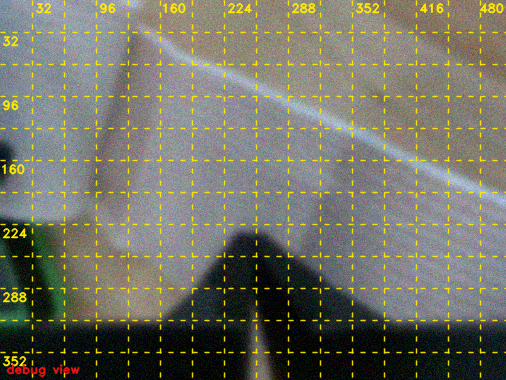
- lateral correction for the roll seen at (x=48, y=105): left
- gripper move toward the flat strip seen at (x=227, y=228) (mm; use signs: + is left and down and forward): [9, -9, -2]
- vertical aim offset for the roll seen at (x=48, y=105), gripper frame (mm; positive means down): -44
